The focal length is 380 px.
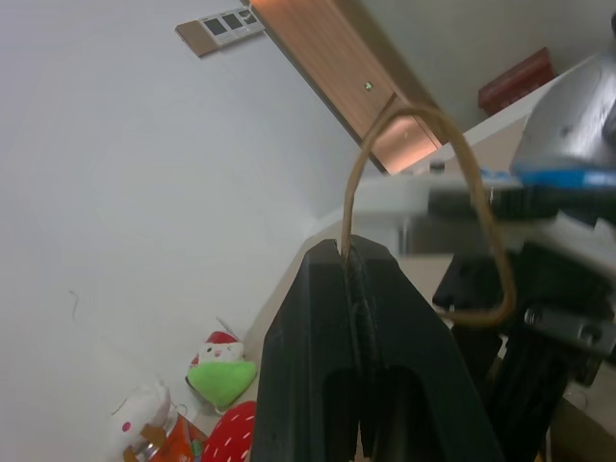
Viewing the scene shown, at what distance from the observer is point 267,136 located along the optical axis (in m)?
0.96

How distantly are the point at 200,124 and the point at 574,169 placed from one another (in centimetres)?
81.0

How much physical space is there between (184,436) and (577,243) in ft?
1.32

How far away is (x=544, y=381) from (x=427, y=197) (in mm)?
92

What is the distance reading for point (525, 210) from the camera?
128 mm

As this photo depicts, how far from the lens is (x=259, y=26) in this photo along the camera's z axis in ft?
3.67

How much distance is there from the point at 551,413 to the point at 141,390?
0.39 m

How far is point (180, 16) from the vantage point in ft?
3.05

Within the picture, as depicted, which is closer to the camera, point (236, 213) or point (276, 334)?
point (276, 334)

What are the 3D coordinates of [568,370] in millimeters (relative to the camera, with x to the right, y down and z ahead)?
(98, 52, 142)

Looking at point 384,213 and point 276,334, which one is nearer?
point 276,334

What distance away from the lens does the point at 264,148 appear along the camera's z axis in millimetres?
938

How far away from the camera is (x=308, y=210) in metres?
0.95

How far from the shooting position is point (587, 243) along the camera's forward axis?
132mm

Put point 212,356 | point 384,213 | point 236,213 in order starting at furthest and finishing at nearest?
1. point 236,213
2. point 212,356
3. point 384,213

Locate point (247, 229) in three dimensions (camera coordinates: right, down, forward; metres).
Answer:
(-0.128, -0.006, 0.825)

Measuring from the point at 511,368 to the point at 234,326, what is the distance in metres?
0.61

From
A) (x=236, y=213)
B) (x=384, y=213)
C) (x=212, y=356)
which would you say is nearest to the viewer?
(x=384, y=213)

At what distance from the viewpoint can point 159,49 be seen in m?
0.86

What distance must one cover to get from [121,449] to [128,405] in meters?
0.04

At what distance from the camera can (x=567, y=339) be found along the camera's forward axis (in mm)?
138

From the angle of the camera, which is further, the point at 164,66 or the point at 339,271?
the point at 164,66

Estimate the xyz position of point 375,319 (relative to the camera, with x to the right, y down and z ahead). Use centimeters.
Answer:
(1.1, 1.5, 6.4)
